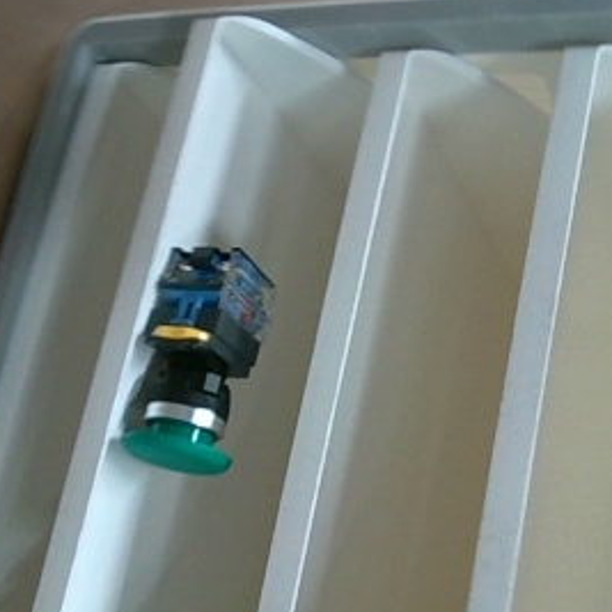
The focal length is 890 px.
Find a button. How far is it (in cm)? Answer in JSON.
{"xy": [193, 363], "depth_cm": 31.4}
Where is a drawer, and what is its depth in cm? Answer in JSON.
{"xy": [322, 496], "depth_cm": 29.5}
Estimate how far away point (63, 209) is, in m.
0.36
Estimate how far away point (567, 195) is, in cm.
28.3
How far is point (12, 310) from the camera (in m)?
0.35
